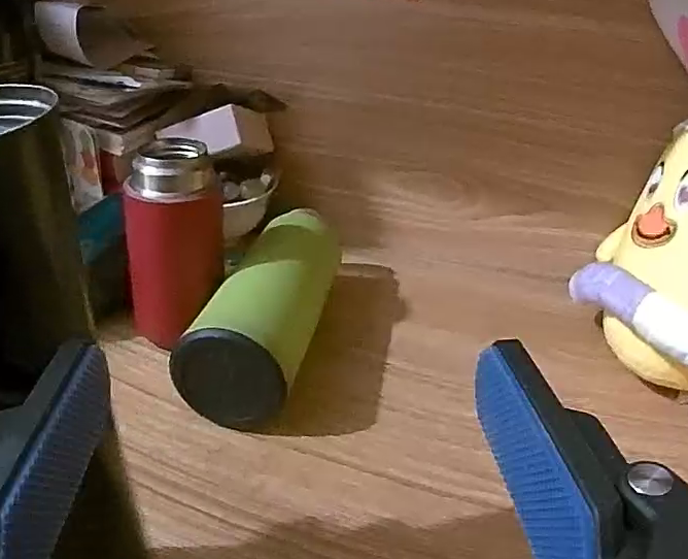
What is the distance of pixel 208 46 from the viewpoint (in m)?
0.532

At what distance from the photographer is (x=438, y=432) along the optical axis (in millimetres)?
358

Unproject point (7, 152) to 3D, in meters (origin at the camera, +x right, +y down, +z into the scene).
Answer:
(-0.070, -0.025, 0.117)

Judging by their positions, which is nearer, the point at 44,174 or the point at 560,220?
the point at 44,174

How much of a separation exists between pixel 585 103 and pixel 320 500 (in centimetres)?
34.4

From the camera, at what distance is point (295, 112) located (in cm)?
53.5

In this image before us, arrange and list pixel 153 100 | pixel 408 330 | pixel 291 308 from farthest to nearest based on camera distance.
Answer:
pixel 153 100 > pixel 408 330 > pixel 291 308

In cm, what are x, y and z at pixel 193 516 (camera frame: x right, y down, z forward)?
(-7.1, 11.8, 29.0)

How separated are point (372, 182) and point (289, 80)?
0.369 ft

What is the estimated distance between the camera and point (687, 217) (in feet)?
1.109

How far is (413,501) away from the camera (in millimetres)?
312

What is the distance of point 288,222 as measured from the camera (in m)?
0.450

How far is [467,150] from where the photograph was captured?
1.644ft

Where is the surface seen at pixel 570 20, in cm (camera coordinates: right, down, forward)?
(17.4, -18.7, 42.6)

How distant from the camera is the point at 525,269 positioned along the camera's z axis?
52.0 centimetres

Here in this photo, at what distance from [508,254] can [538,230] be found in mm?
32

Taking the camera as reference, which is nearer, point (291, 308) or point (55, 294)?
point (55, 294)

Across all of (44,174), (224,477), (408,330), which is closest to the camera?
(44,174)

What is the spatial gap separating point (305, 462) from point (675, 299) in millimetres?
225

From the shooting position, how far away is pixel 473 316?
0.468m

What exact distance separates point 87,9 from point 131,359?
0.909 feet

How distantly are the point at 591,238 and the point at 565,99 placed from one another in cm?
11.7

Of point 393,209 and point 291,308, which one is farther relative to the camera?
point 393,209
